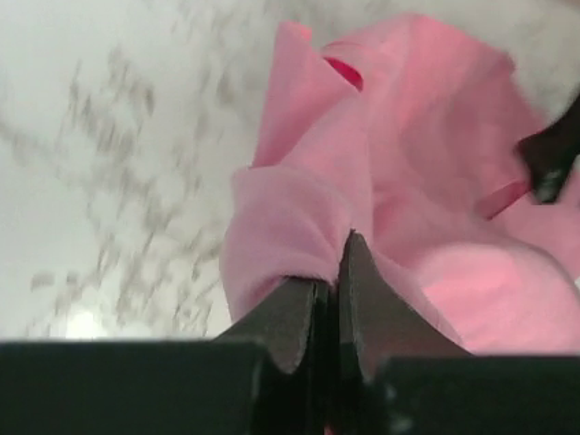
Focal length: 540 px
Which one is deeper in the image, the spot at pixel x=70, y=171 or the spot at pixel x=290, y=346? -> the spot at pixel x=70, y=171
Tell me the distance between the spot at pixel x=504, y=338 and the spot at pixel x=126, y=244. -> 30.6 centimetres
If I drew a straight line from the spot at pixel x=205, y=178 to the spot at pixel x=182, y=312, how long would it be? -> 11.0 centimetres
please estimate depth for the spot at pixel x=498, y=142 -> 46.5 centimetres
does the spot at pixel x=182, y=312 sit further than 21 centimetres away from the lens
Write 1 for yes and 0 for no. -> 1
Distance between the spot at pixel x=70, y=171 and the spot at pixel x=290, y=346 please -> 40.1 centimetres
